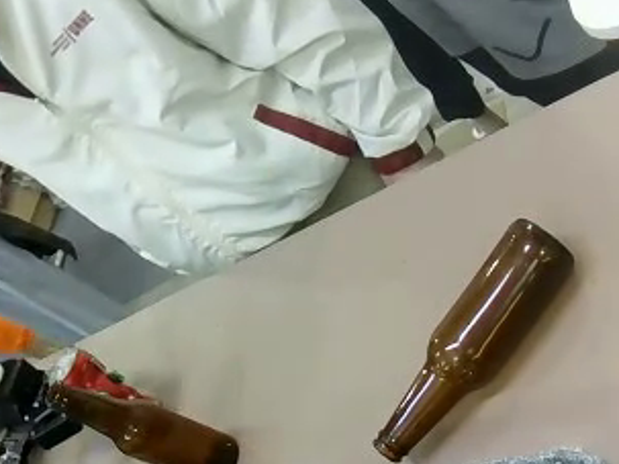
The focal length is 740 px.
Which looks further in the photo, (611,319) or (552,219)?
(552,219)

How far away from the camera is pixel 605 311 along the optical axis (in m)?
0.485

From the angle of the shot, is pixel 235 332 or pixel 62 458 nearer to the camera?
pixel 235 332

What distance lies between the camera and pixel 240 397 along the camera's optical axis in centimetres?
73.3

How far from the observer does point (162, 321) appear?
929 millimetres

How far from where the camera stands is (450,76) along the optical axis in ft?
5.376

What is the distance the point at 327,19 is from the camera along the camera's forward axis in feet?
2.592

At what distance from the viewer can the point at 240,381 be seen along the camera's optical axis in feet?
2.448

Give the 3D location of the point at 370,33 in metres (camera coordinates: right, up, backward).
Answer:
(0.074, 0.224, -0.825)

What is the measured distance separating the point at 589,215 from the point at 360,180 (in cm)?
41.8

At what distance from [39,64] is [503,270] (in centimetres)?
51.8

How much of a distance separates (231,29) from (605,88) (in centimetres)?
39.1

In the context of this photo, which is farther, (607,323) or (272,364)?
(272,364)

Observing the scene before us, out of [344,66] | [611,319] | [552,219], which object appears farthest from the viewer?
[344,66]

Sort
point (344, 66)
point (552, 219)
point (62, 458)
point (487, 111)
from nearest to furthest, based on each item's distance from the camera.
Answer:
point (552, 219), point (344, 66), point (62, 458), point (487, 111)

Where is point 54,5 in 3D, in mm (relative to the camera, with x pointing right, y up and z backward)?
(-255, 240, -713)

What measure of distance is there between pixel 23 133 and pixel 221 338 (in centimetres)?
33.0

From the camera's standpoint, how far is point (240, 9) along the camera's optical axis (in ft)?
2.502

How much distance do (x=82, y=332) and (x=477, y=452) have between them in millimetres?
2030

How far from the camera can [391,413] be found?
580mm

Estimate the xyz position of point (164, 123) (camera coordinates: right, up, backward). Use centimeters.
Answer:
(-15.6, 12.0, -79.6)

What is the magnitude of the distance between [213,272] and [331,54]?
29.8cm

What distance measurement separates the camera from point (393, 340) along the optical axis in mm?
621
